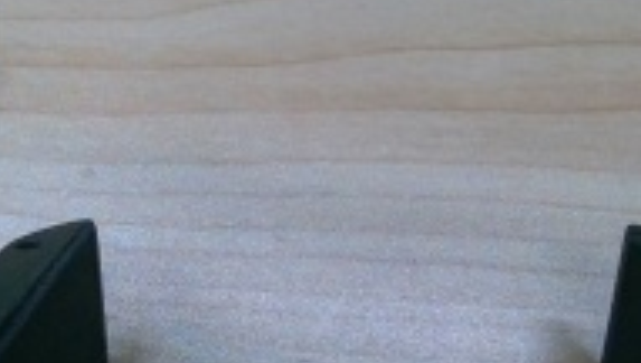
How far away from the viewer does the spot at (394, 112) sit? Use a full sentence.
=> The spot at (394, 112) is at a depth of 12.5cm.
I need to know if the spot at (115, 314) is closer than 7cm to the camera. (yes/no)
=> no
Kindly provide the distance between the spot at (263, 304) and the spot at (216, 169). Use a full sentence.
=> The Euclidean distance from the spot at (263, 304) to the spot at (216, 169) measures 2.5cm.
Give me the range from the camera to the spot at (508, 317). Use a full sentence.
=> Measured from the camera, the spot at (508, 317) is 10.6cm away.
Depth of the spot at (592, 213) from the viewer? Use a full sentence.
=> The spot at (592, 213) appears at a camera distance of 11.6cm.
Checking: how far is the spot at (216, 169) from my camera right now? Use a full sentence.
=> The spot at (216, 169) appears at a camera distance of 11.8cm.
